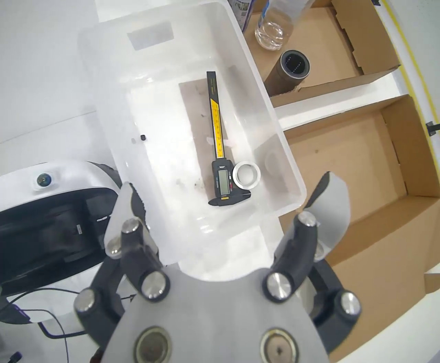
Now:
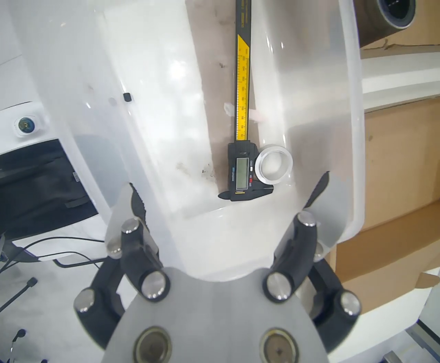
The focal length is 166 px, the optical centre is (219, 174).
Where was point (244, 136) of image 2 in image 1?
[222, 155]
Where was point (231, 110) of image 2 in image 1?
[211, 141]
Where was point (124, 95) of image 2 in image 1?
[141, 136]
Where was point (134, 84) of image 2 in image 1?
[148, 130]
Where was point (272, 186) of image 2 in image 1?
[249, 192]
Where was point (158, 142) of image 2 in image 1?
[163, 165]
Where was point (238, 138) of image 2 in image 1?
[218, 157]
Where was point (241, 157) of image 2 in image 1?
[222, 170]
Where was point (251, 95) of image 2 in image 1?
[223, 130]
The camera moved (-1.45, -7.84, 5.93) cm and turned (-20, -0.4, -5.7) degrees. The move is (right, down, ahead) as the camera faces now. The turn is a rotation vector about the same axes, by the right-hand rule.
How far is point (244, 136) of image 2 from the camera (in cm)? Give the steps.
In image 1: (222, 155)
Lens distortion: small
With the camera's turn undone = (222, 155) rotated by (20, 0.4, 5.7) degrees = (229, 92)
Shift in y = 92 - 136 = -44 px
Pixels from centre = 92 - 174 = -82 px
Depth = (focal length * move down - pixels from centre * move ahead) / shift = (166 * (-7.84) - (-82) * 5.93) / (-44) = (-1301.44 - (-486.26)) / (-44) = -815.18 / (-44) = 18.5 cm
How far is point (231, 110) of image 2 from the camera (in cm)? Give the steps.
In image 1: (211, 141)
Lens distortion: small
With the camera's turn undone = (211, 141) rotated by (20, 0.4, 5.7) degrees = (218, 73)
Shift in y = 73 - 110 = -37 px
Pixels from centre = 73 - 174 = -101 px
Depth = (focal length * move down - pixels from centre * move ahead) / shift = (166 * (-7.84) - (-101) * 5.93) / (-37) = (-1301.44 - (-598.93)) / (-37) = -702.51 / (-37) = 19.0 cm
